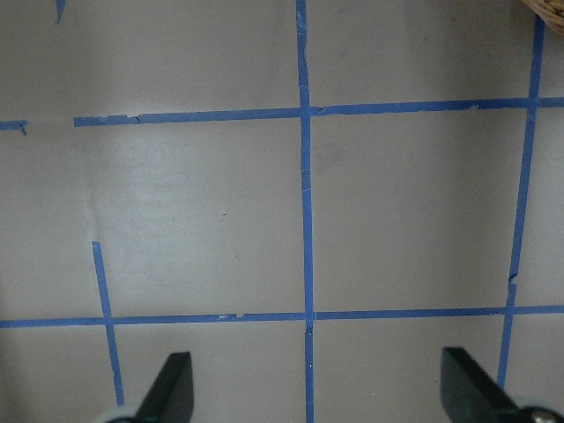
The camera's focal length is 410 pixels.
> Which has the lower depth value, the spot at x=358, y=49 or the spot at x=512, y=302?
spot at x=358, y=49
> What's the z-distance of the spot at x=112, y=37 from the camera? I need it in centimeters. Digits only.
41.7
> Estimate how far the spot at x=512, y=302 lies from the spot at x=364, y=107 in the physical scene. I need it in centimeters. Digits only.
29.0
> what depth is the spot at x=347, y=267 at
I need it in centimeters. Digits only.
47.5
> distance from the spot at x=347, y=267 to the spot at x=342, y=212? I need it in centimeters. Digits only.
6.6
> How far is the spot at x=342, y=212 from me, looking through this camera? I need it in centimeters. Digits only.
45.8
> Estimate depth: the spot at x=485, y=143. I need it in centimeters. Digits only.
43.5
